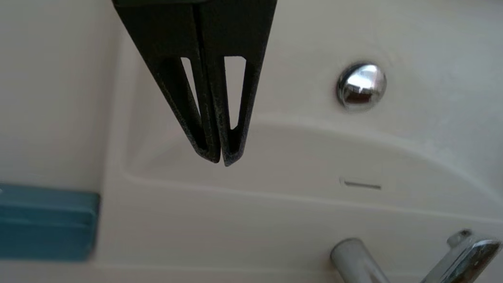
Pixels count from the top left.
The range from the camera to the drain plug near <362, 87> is 426 mm.
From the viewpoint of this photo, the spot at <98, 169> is 342 mm away.
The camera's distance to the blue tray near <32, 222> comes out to 318 mm.
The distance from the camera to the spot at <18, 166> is 315 mm.
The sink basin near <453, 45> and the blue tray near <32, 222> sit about 572 mm from each other.
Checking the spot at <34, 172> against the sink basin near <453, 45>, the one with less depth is the spot at <34, 172>.
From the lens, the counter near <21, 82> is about 282 mm away.
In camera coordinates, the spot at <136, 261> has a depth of 327 mm.
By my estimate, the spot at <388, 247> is 428 mm from the camera.
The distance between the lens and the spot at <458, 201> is 461 mm.
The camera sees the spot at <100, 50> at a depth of 290 mm.
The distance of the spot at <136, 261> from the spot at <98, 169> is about 110 mm.
